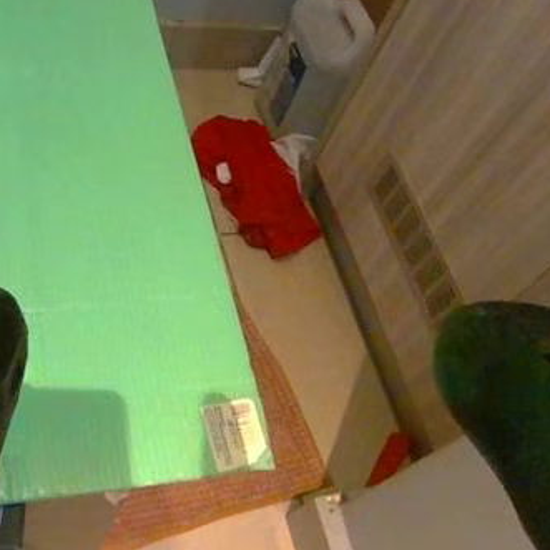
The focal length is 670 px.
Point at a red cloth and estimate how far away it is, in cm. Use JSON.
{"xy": [260, 195], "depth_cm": 97.8}
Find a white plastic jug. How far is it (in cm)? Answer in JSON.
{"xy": [326, 44], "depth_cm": 93.5}
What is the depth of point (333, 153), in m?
0.935
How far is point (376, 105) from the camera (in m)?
0.845
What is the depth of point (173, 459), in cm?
25.4
